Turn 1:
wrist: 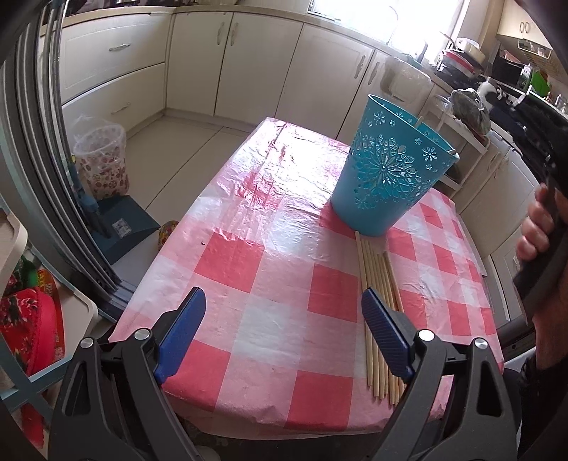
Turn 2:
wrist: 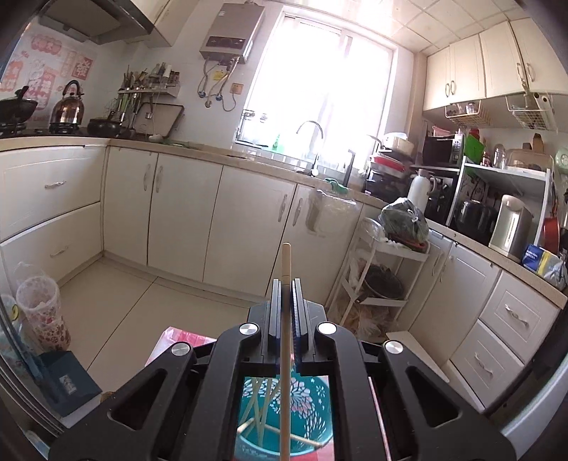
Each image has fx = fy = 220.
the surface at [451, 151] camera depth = 111.8 centimetres.
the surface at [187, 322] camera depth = 96.3 centimetres.
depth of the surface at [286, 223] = 111.8 centimetres.
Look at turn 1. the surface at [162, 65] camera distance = 87.6 centimetres.
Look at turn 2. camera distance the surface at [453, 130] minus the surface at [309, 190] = 17.4 centimetres.
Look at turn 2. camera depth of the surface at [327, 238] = 115.7 centimetres.
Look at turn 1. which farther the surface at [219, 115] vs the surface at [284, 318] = The surface at [219, 115].
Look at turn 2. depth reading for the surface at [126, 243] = 109.8 centimetres.
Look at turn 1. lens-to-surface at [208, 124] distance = 123.4 centimetres.
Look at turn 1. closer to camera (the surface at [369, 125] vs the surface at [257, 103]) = The surface at [369, 125].
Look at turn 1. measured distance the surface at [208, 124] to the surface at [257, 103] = 36.4 centimetres.
